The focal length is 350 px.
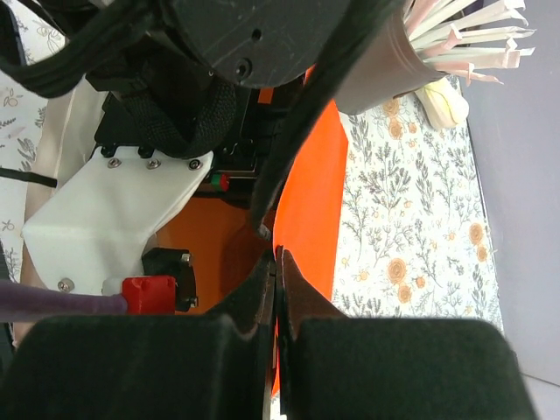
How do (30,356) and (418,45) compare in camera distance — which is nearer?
(30,356)

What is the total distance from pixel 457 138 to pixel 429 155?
0.082 metres

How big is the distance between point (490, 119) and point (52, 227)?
0.693 metres

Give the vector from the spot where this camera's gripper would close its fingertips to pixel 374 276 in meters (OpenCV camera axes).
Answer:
(0.142, 0.075, 0.365)

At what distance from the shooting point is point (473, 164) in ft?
2.052

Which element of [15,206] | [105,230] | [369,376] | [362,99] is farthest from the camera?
[362,99]

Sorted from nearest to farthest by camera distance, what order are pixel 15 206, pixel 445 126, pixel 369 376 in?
1. pixel 369 376
2. pixel 15 206
3. pixel 445 126

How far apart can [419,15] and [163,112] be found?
0.300 meters

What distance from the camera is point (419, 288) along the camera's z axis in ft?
1.822

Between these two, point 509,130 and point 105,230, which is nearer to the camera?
point 105,230

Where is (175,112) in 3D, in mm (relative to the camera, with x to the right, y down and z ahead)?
(-43, -42, 141)

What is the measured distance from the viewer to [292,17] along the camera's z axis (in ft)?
0.235

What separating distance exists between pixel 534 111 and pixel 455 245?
24.9 centimetres

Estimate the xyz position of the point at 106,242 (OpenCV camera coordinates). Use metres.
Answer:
(-0.062, 0.010, 0.122)

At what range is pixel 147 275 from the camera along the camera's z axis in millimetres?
124

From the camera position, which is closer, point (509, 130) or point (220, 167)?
point (220, 167)

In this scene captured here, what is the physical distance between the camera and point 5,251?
12.63 inches

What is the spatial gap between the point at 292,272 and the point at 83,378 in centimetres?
8.7

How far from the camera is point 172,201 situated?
0.430 feet

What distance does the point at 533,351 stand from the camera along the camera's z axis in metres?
0.637

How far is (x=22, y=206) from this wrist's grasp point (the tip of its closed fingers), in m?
0.305

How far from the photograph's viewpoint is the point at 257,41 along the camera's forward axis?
2.82 inches

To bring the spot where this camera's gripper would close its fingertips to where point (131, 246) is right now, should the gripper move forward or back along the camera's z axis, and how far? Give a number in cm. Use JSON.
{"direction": "back", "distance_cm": 2.9}

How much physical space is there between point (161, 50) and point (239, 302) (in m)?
0.093

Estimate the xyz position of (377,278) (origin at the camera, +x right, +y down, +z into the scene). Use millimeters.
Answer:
(147, 98, 518)

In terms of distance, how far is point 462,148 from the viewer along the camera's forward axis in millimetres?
613

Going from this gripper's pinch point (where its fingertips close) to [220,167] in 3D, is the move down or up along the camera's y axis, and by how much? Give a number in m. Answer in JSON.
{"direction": "up", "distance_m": 0.039}
